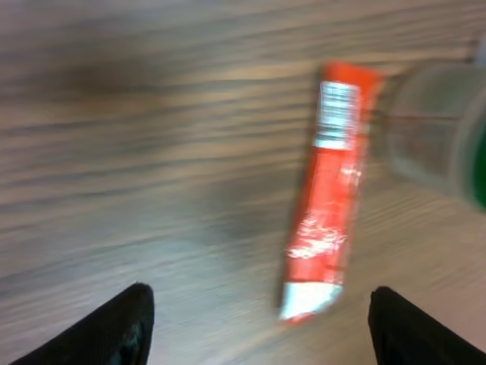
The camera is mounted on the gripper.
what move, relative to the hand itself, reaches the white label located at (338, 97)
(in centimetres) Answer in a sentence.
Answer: The gripper-frame move from the fingertips to the white label located at (338, 97) is 3.8 centimeters right, 4.0 centimeters up and 10.2 centimeters forward.
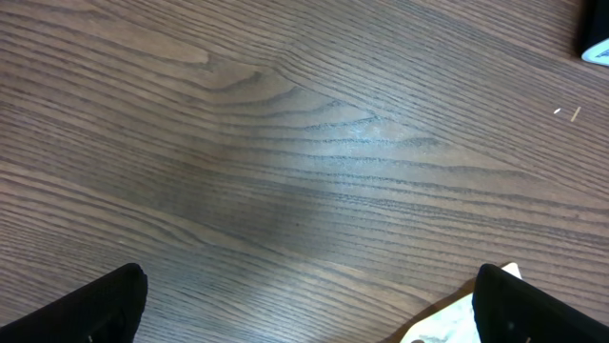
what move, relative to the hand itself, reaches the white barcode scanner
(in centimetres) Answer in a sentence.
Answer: The gripper-frame move from the fingertips to the white barcode scanner is 22.4 centimeters right, 4.9 centimeters up and 18.5 centimeters forward.
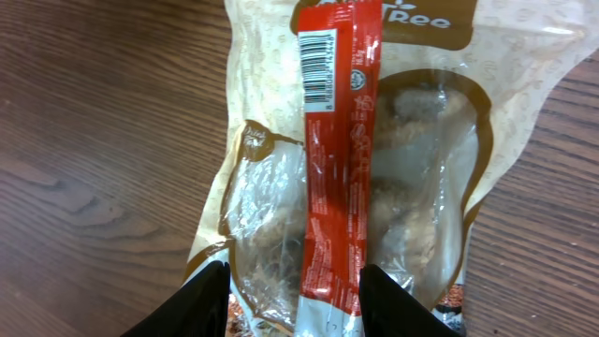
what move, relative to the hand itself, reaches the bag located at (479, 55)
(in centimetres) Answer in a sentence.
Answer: The gripper-frame move from the fingertips to the bag located at (479, 55) is 6.7 centimeters right, 6.2 centimeters up and 4.7 centimeters forward.
